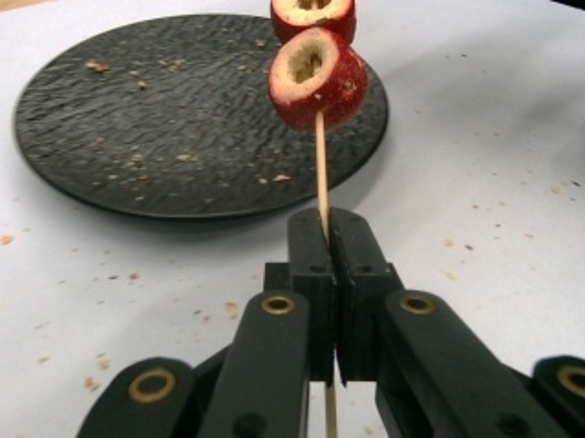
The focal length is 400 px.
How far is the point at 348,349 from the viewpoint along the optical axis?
0.260 ft

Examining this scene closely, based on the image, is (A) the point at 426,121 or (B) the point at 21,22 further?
(B) the point at 21,22

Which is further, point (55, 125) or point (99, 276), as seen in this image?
point (55, 125)

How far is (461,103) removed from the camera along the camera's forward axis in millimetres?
278

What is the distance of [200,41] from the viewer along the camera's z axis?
28.2 centimetres

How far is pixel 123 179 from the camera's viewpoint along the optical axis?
0.18 metres

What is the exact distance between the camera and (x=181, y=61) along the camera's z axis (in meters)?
0.27

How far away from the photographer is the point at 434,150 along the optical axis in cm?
24.0

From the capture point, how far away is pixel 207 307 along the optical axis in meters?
0.16

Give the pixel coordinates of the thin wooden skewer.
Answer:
(320, 165)

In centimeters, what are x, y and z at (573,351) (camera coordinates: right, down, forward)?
(11.1, 5.3, 15.8)

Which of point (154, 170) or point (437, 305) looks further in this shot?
point (154, 170)

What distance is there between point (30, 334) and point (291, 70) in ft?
0.45

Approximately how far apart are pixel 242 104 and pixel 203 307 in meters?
0.14

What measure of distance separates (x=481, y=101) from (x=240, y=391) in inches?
11.33

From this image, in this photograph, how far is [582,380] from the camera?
0.06 metres

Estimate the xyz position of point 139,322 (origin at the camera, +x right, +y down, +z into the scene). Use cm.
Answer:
(-6.1, 4.1, 15.5)

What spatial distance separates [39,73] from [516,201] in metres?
0.28
